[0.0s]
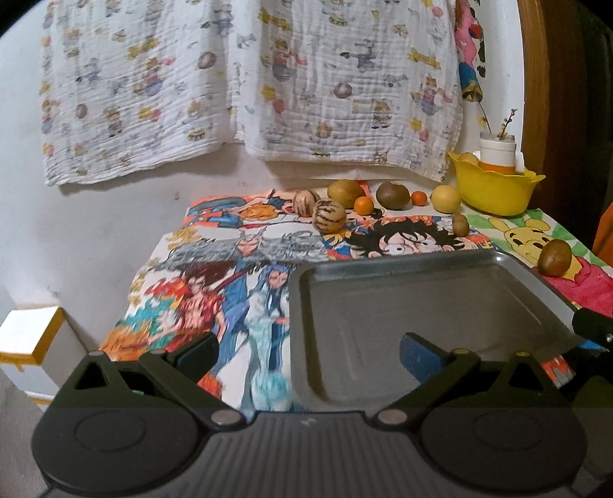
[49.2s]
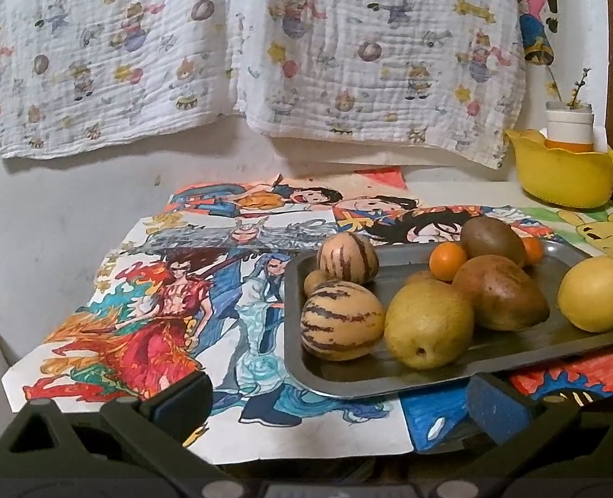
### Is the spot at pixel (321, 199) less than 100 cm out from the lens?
yes

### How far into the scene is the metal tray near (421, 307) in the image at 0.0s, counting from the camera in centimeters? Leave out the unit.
27.7

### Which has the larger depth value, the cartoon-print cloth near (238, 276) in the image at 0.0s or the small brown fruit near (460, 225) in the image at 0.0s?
small brown fruit

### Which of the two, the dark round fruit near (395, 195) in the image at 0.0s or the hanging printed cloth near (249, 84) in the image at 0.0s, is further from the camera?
dark round fruit

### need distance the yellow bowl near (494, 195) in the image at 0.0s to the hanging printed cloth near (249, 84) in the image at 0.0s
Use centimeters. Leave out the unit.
49.2

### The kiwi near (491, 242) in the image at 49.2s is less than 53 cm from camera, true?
yes

